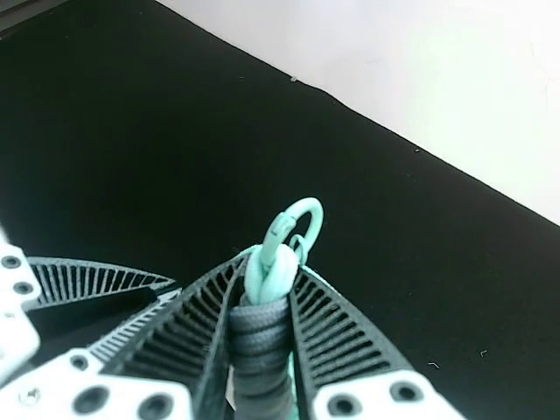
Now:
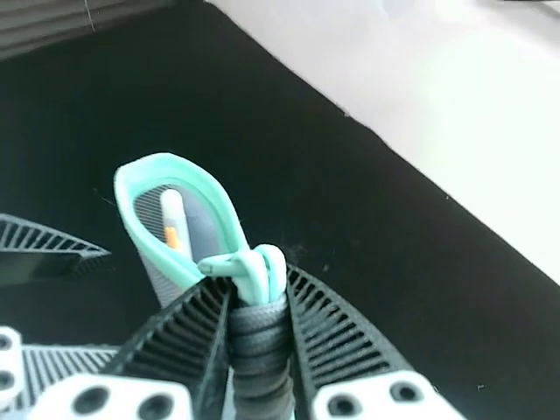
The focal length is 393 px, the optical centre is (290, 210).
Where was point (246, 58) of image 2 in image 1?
[173, 37]
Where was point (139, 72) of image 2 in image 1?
[55, 77]
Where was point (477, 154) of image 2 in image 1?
[440, 95]
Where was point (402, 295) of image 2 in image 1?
[382, 268]
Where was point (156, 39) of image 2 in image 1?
[69, 37]
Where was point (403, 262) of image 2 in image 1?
[379, 230]
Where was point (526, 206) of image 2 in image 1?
[502, 143]
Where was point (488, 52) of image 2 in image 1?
out of view
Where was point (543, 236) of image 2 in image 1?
[526, 171]
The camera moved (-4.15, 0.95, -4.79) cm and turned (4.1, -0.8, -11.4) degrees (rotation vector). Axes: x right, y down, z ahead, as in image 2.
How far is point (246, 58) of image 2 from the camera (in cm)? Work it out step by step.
Match in image 1: (173, 37)
Lens distortion: small
Corrected for the turn = (173, 37) rotated by (-4.1, 0.8, 11.4) degrees = (215, 52)
Parallax in x = 215 − 246 = -31 px
Pixels from centre = 215 − 290 = -75 px
Depth = (focal length × move right − pixels from centre × move ahead) / parallax = (393 × (-4.15) − (-75) × (-4.79)) / (-31) = (-1630.95 − 359.25) / (-31) = -1990.2 / (-31) = 64.2 cm
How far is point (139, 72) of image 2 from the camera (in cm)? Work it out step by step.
Match in image 1: (55, 77)
Lens distortion: small
Corrected for the turn = (55, 77) rotated by (-4.1, 0.8, 11.4) degrees = (95, 67)
Parallax in x = 95 − 139 = -44 px
Pixels from centre = 95 − 290 = -195 px
Depth = (focal length × move right − pixels from centre × move ahead) / parallax = (393 × (-4.15) − (-195) × (-4.79)) / (-44) = (-1630.95 − 934.05) / (-44) = -2565 / (-44) = 58.3 cm
